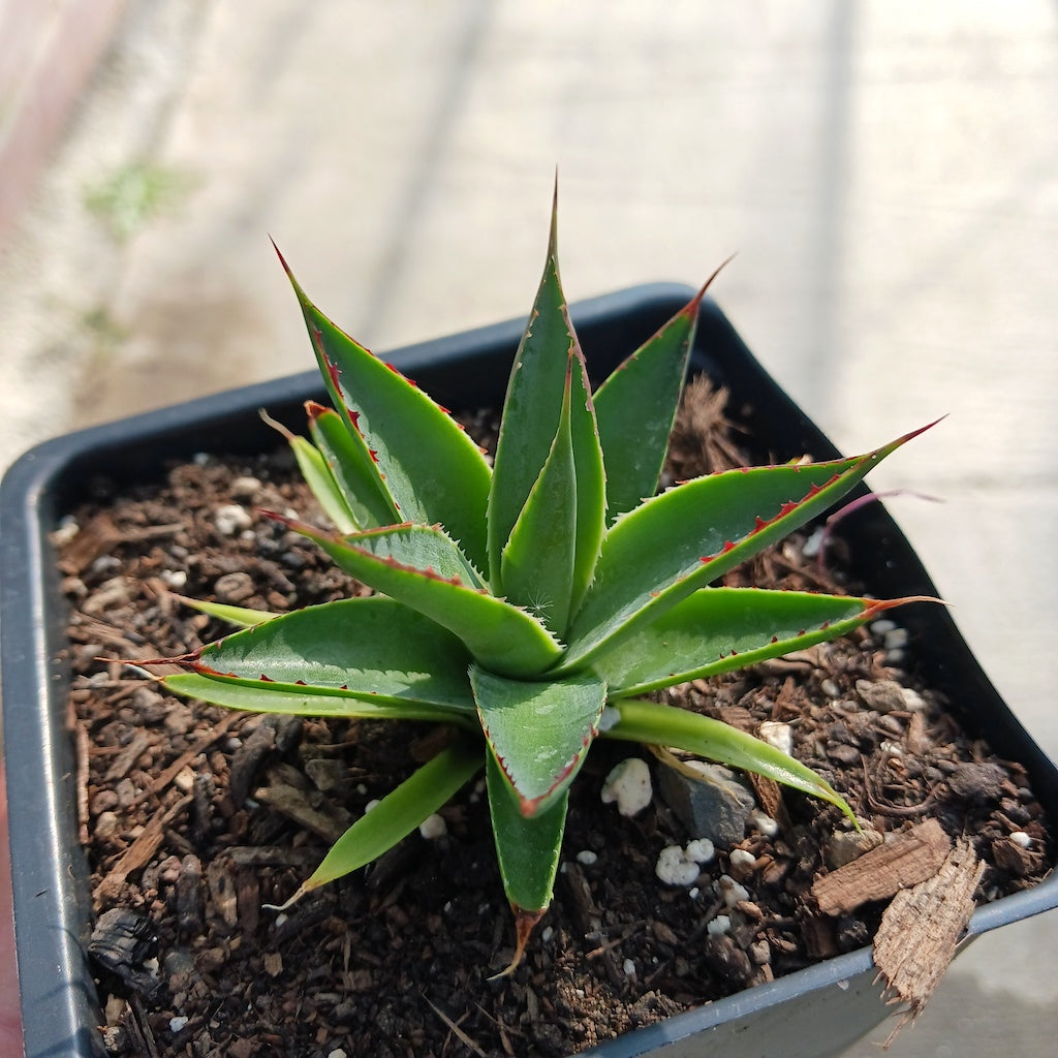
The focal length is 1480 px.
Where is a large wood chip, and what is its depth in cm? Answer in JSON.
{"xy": [927, 929], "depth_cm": 13.7}
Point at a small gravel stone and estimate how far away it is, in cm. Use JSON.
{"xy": [709, 802], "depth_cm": 14.5}
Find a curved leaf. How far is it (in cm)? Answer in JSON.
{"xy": [529, 405], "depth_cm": 13.7}
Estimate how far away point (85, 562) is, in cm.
17.1
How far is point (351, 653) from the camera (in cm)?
13.1
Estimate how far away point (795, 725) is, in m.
0.155
